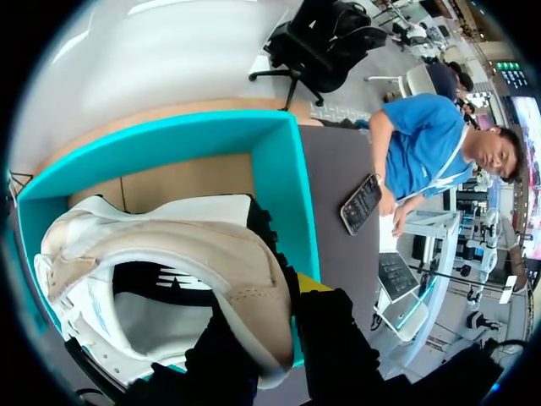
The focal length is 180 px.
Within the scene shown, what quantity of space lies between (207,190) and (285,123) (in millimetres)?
153

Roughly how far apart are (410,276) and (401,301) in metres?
2.38

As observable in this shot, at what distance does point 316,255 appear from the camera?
0.542ft

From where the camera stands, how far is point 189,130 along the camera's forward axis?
12.6 cm

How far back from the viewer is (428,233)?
1.02m

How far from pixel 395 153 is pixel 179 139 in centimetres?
71.1

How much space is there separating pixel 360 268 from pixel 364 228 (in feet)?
0.34

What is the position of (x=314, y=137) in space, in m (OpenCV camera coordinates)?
(0.061, -0.138, 0.327)

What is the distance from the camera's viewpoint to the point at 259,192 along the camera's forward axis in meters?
0.26

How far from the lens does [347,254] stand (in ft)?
1.24

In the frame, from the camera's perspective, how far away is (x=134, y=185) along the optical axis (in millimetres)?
190

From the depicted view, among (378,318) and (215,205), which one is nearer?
(215,205)

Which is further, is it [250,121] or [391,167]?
[391,167]

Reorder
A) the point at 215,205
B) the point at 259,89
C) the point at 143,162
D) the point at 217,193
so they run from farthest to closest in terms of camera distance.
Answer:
the point at 259,89, the point at 217,193, the point at 143,162, the point at 215,205

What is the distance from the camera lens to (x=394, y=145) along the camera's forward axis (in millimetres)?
573

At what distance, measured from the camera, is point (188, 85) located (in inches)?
26.03

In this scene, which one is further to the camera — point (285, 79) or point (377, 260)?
point (285, 79)

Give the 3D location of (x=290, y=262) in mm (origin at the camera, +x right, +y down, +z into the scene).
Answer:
(9, 66, 208)

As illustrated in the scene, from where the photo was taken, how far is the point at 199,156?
8.82 inches

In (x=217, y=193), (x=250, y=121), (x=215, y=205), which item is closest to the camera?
(x=215, y=205)

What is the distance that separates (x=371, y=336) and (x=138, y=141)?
3019 mm

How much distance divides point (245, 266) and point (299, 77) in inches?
40.85

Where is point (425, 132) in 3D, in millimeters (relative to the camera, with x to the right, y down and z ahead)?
(514, -273, 444)
